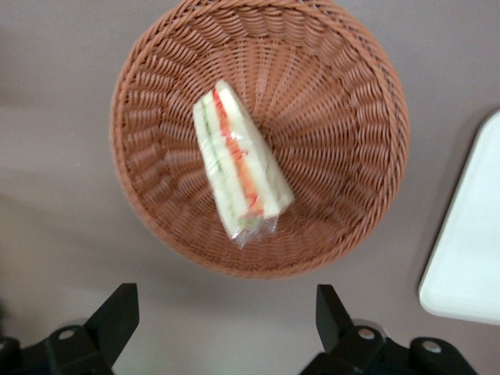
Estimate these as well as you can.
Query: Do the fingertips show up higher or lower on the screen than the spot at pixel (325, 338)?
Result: In the picture, the fingertips appear higher than the spot at pixel (325, 338).
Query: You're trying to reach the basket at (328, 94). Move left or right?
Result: Aligning the TCP with the basket at (328, 94) requires a shift to the right.
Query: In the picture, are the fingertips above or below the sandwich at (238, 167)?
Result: In the picture, the fingertips are below the sandwich at (238, 167).
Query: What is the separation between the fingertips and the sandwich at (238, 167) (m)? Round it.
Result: From the end effector fingertips to the sandwich at (238, 167) it is 0.12 m.
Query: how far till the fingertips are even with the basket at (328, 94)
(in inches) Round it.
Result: The gripper's remaining advance to be level with the basket at (328, 94) is 7 in.
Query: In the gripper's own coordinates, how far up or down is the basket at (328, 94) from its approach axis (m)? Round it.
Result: The up/down move of the end effector in its own frame that lines it up with the basket at (328, 94) is 0.13 m up.
